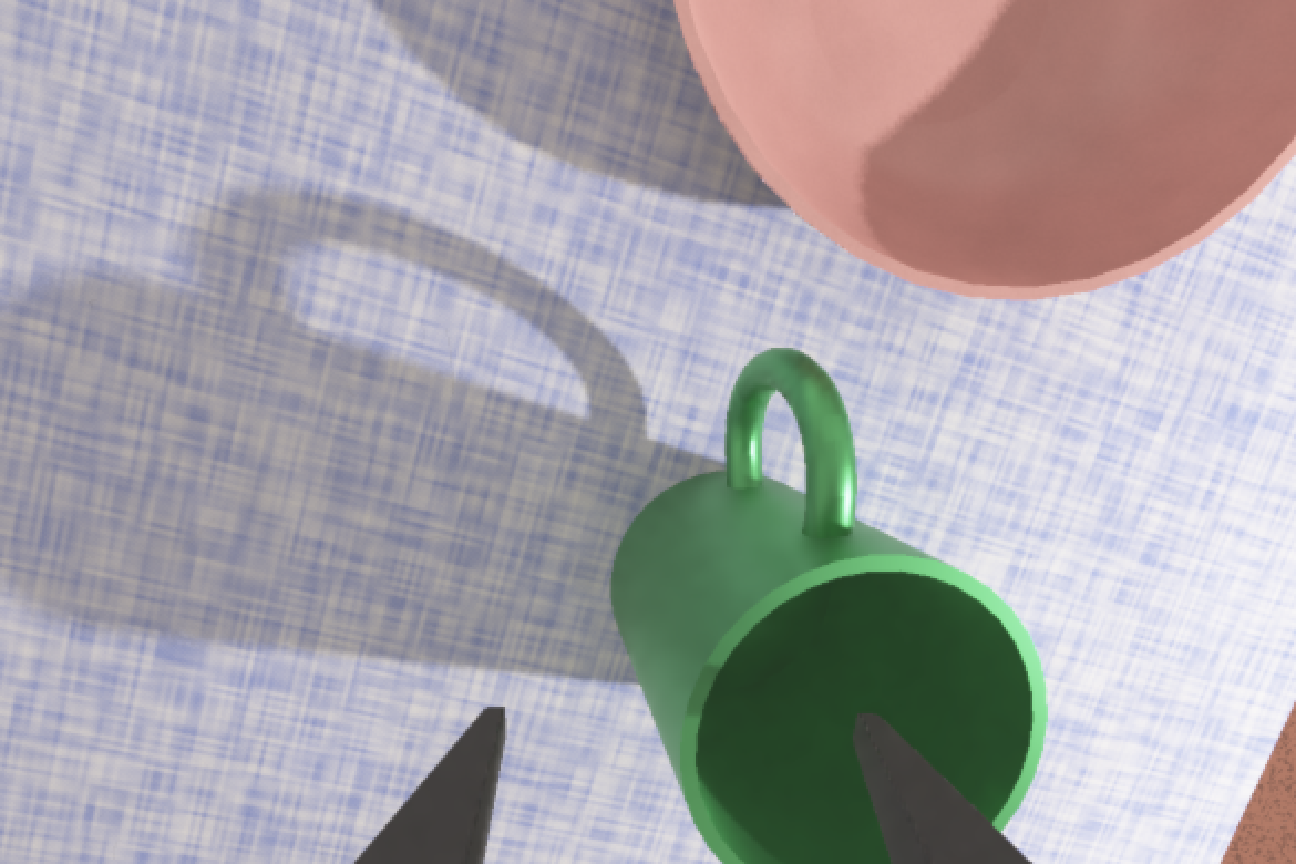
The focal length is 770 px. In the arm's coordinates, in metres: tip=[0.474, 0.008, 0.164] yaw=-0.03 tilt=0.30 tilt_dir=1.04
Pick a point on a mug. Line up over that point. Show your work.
Mug: at (814, 654)
Where the gripper would land: (607, 565)
Gap right in the picture ≈ 0.063 m
Gap up in the picture ≈ -0.027 m
Picture right, in the arm's axes = (cos(yaw), sin(yaw)) = (cos(-0.03), sin(-0.03)) = (1.000, -0.030)
Picture up, in the arm's axes = (-sin(yaw), cos(yaw)) = (0.030, 1.000)
Move = gap right × picture right + gap up × picture up = 0.063 × (1.000, -0.030) + (-0.027) × (0.030, 1.000) = (0.062, -0.029) m
Goal = tip + move = (0.474, 0.008) + (0.062, -0.029) = (0.536, -0.021) m
Length of the move = √(0.062² + (-0.029)²) = 0.068 m
Lined up before moving (within 0.02 m)? 0.068 ≥ 0.02, so no
